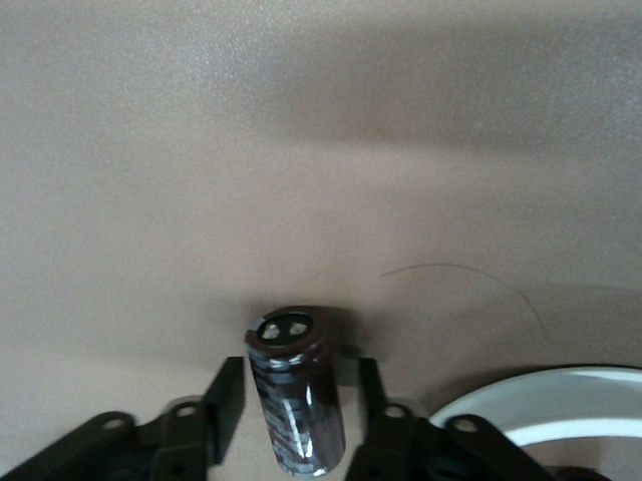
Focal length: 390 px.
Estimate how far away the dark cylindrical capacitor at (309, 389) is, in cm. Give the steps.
Real span ≈ 2.8 cm
Edges: (261, 402), (336, 383)
Apparent span = √((336 − 261)² + (402 − 383)²) = 77 px
Depth = focal length × real span / apparent span = 390 × 2.8 / 77 = 14.2 cm
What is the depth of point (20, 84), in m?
0.134
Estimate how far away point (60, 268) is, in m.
0.164
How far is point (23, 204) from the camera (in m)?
0.154
